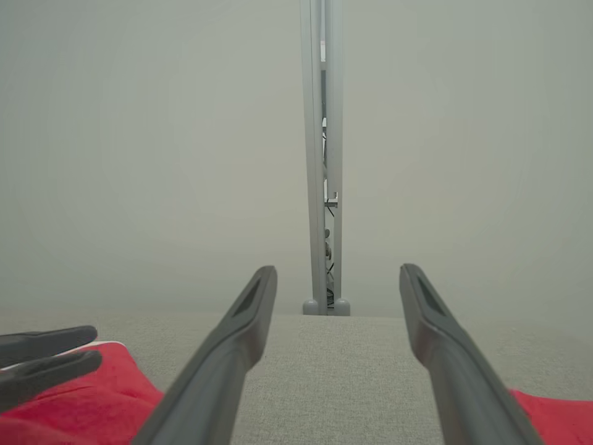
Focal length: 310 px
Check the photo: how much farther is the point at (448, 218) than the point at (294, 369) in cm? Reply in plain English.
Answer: I'd say 31.1 cm.
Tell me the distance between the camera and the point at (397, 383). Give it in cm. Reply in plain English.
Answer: Roughly 28.3 cm from the viewpoint.
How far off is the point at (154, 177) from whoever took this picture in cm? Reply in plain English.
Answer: About 71.2 cm from the camera.
